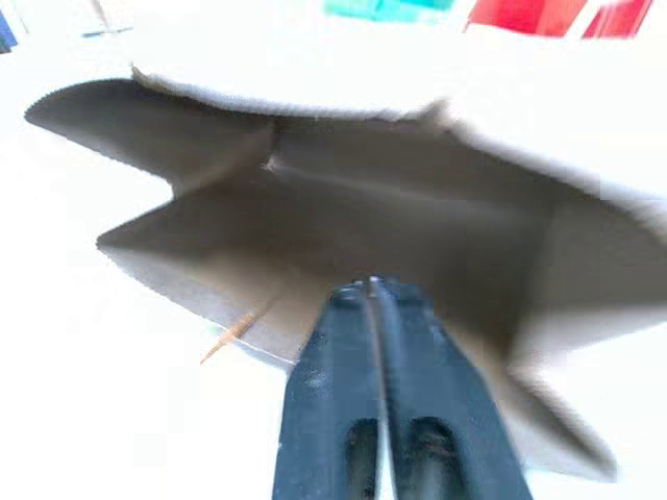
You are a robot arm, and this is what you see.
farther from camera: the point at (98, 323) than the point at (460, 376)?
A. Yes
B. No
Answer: A.
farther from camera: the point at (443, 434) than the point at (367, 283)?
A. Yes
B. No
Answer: B.
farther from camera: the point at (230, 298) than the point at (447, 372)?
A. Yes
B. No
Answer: A.
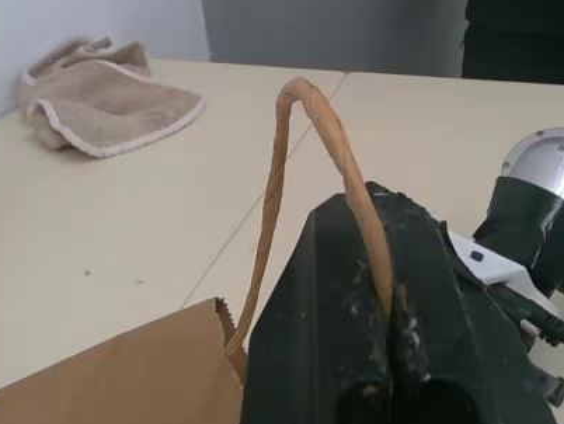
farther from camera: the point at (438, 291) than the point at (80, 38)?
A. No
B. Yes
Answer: A.
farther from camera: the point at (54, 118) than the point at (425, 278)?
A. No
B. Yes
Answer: B.
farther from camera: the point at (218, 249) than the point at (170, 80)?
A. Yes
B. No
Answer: B.
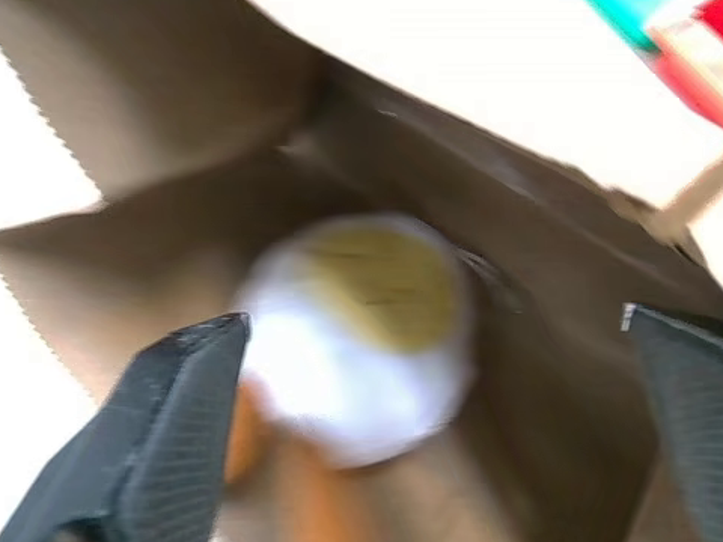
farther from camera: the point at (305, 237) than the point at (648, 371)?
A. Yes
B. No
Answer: A.
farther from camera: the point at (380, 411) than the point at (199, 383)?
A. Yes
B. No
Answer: A.
